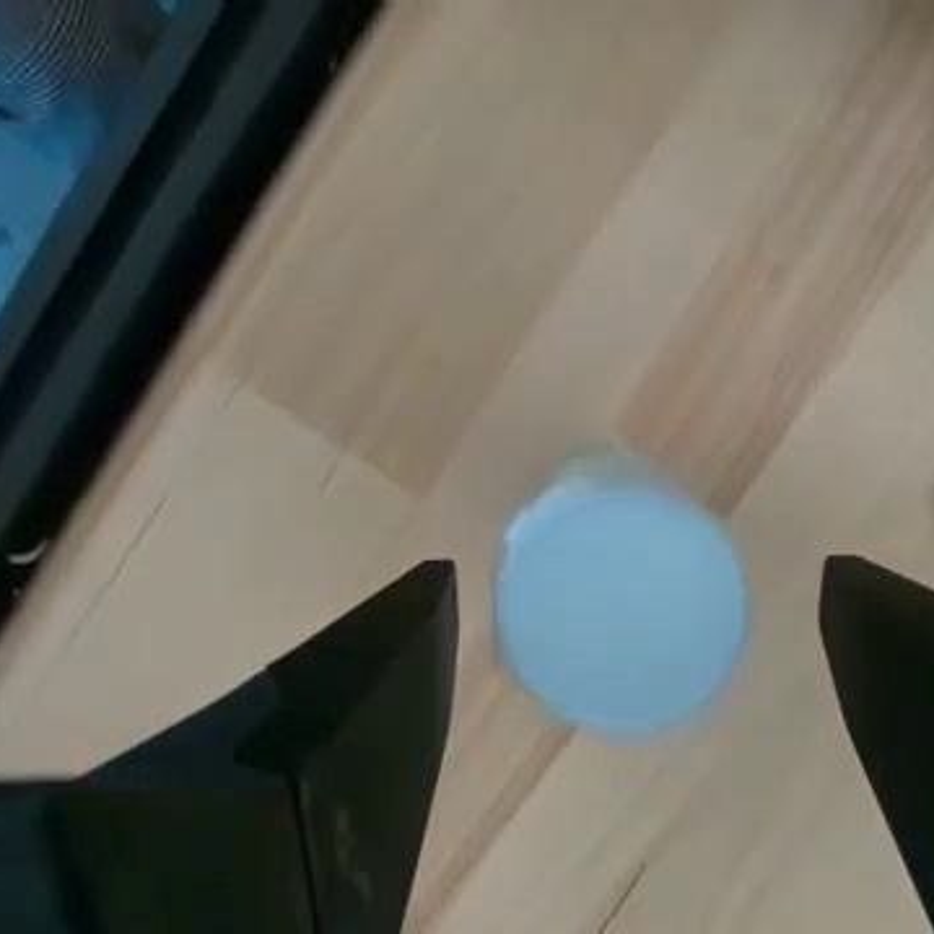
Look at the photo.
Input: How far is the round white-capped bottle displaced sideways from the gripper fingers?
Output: Left 0.5 cm.
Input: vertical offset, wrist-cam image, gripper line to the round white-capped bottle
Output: Up 1.3 cm.
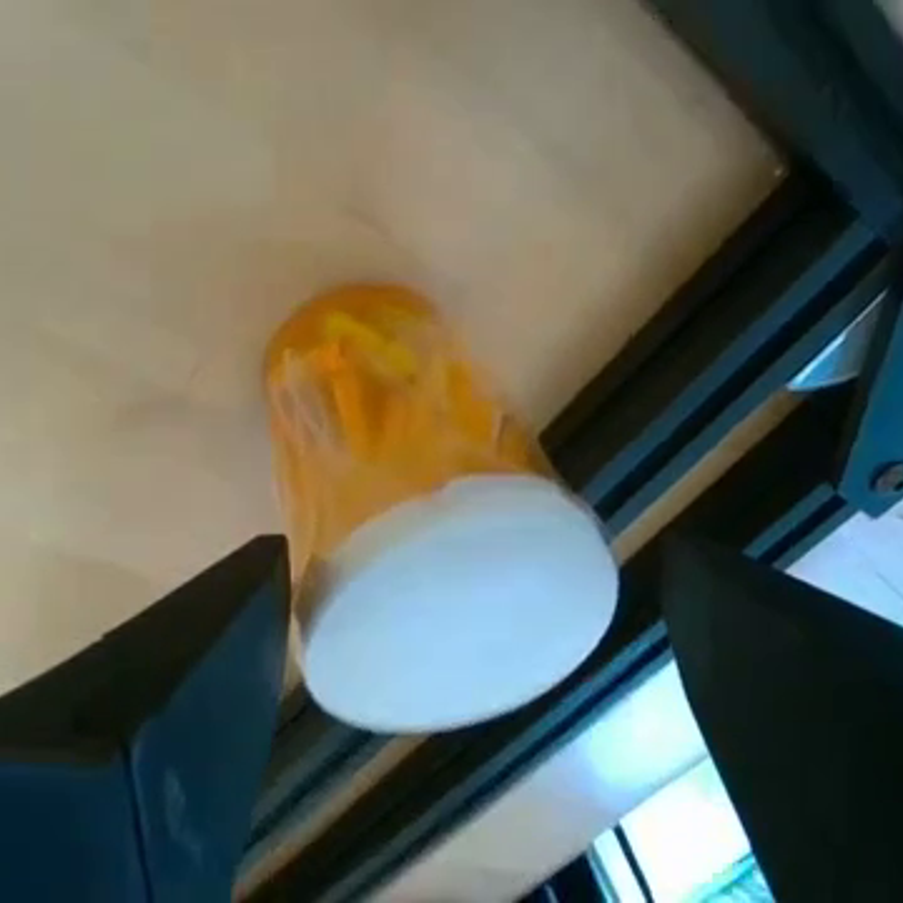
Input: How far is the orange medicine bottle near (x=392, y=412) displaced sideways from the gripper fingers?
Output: Left 1.0 cm.
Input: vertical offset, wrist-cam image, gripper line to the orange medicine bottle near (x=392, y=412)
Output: Up 2.0 cm.
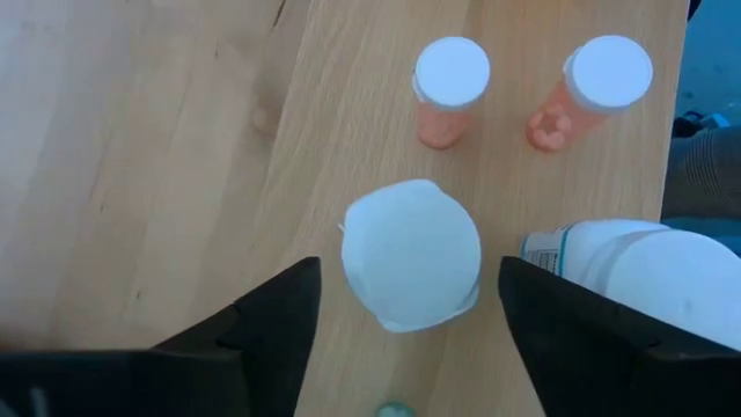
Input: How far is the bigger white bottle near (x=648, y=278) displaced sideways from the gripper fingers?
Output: Right 6.0 cm.
